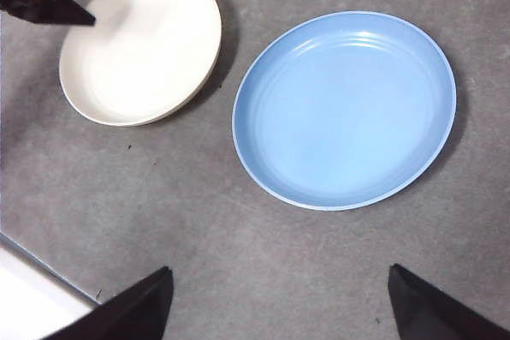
Operator: Left or right of the gripper: the blue plate near (345, 107)? Return JSON.
Robot: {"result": "right"}
Operator: In the end effector's frame, what is the left/right and up/down move toward the white plate near (132, 68), in m? Return JSON. Count left and up as positive.
Robot: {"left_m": 0.175, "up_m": 0.035}
Operator: How far forward along the tool axis does the white plate near (132, 68) sit relative to the gripper's fingertips, in m? Return JSON.
Robot: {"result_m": 0.371}
Operator: Is the blue plate near (345, 107) higher or lower than the gripper's aim point in the wrist camera, and by what distance, in m? Return JSON. Count up as positive.
Robot: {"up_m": 0.008}
